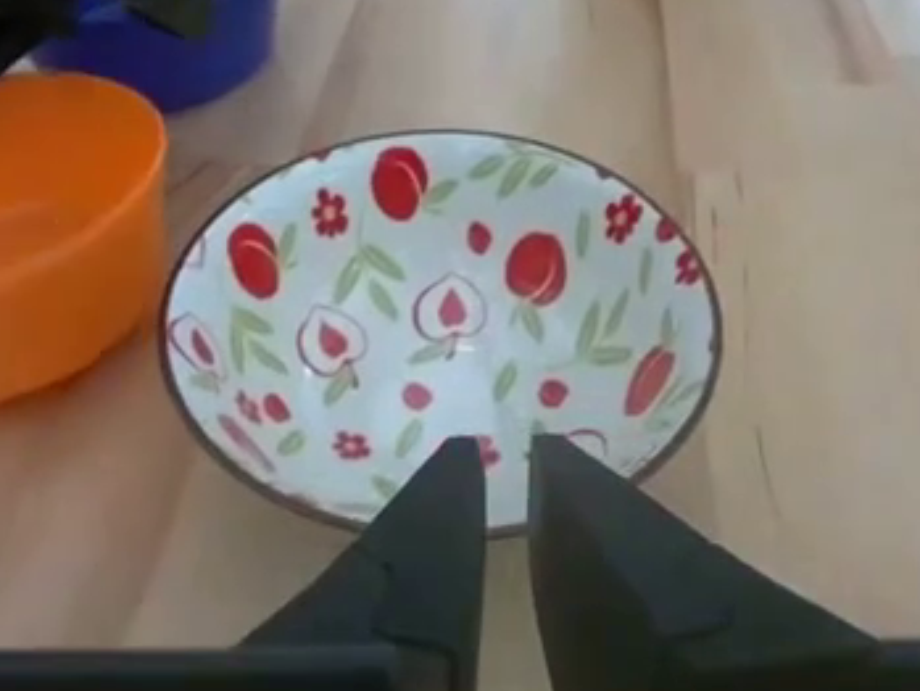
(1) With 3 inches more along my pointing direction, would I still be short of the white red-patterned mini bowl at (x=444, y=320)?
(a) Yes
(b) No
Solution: (a) Yes
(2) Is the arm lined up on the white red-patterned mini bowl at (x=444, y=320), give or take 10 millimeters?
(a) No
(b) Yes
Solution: (a) No
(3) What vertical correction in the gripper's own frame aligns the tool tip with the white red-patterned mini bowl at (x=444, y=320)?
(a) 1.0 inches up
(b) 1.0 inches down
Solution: (b) 1.0 inches down
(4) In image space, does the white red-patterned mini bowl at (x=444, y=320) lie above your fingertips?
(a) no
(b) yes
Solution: (b) yes
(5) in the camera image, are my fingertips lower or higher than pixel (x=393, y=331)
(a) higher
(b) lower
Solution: (b) lower
